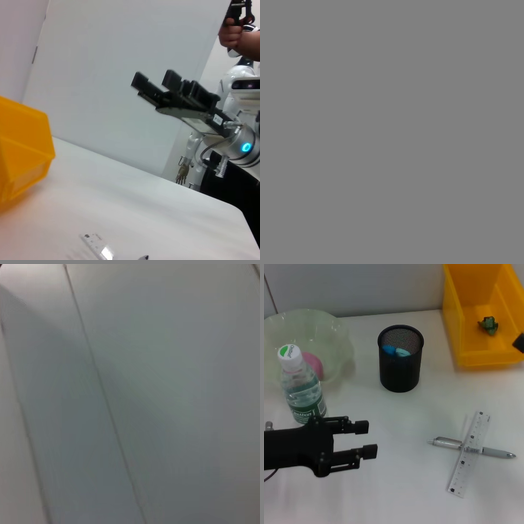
Question: What's the camera's distance to the point at (101, 197), in millimetres? Just the number.
Answer: 580

Question: What depth does the camera see the point at (104, 47) at, in millimetres? Just the number.
Answer: 797

Question: Any idea how far the point at (104, 47) is from the point at (231, 231), in millimetres? Just the number.
Answer: 493

Question: Please compare the point at (52, 145) and the point at (231, 231) and say which is nearer to the camera.
Answer: point at (52, 145)

Question: Which one is less deep in the scene, the point at (85, 245) or the point at (104, 8)?
Answer: point at (85, 245)

